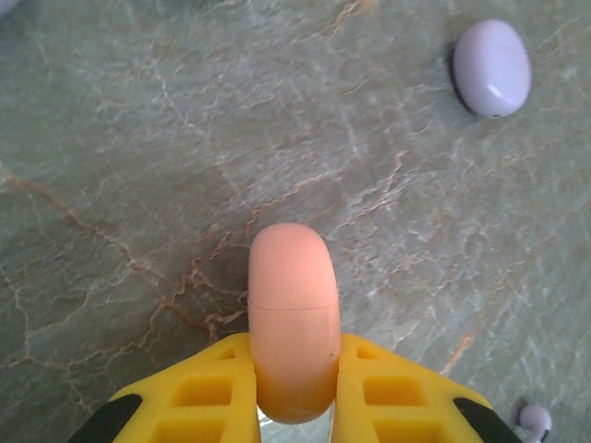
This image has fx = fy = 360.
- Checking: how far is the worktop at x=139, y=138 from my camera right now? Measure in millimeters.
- 104 mm
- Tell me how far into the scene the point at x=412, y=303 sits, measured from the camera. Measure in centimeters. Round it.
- 16 cm
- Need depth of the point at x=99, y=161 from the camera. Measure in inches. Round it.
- 4 in
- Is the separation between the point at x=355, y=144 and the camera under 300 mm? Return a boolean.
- true
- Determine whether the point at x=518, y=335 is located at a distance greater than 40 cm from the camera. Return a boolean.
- false
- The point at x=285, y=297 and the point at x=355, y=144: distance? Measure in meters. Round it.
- 0.09 m
